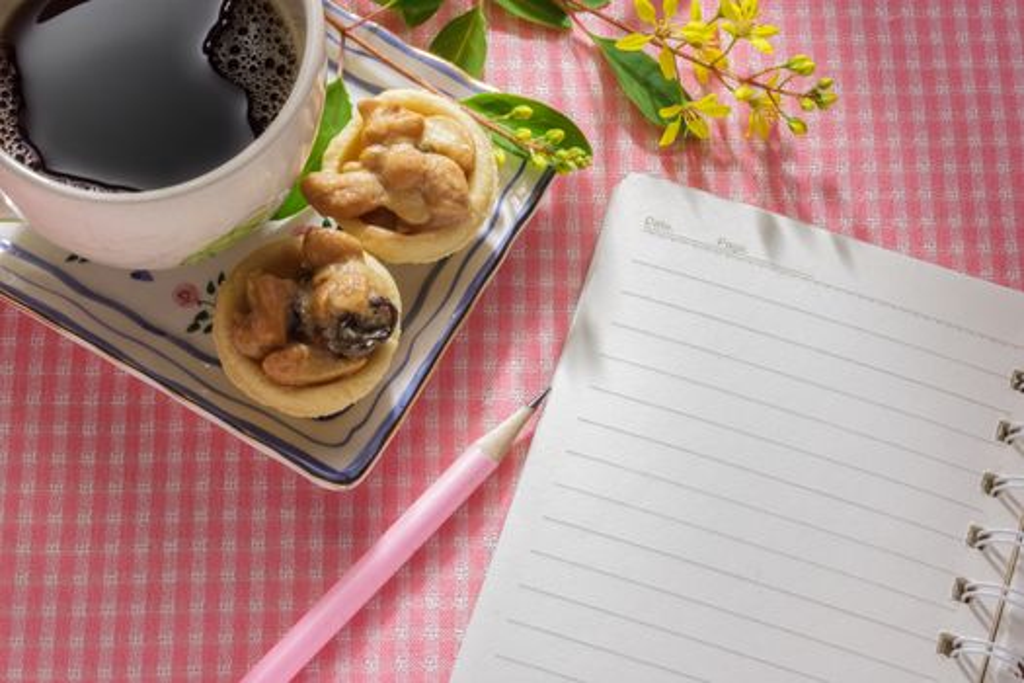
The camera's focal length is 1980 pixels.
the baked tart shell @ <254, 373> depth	0.397 metres
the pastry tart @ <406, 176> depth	0.401 metres
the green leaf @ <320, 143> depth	0.420 metres
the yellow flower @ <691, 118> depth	0.438 metres
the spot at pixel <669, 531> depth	0.421 metres
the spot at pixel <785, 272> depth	0.436 metres
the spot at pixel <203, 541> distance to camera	0.418 metres
